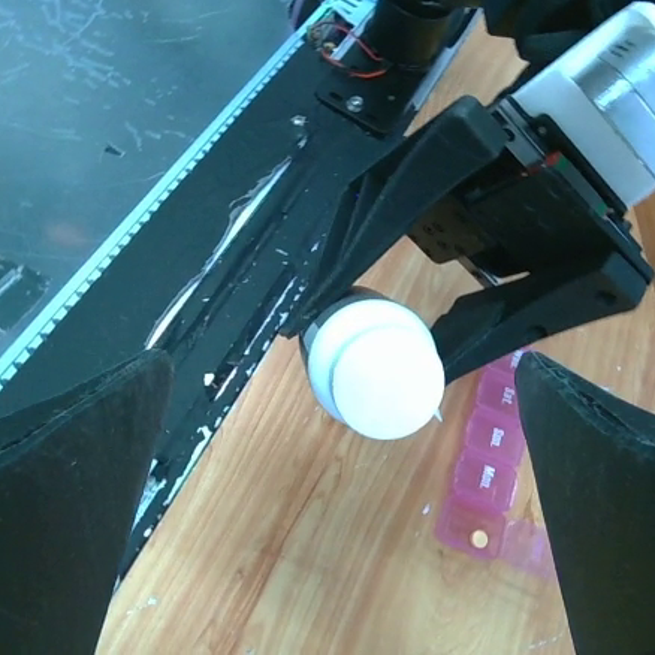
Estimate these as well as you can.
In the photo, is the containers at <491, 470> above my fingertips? No.
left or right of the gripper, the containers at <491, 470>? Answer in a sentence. With the gripper as reference, the containers at <491, 470> sits to the right.
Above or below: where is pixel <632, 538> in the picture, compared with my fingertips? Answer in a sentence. Pixel <632, 538> appears below the fingertips in the picture.
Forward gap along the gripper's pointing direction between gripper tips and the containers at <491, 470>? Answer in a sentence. The remaining forward travel before the fingers are even with the containers at <491, 470> is 6.8 centimetres.
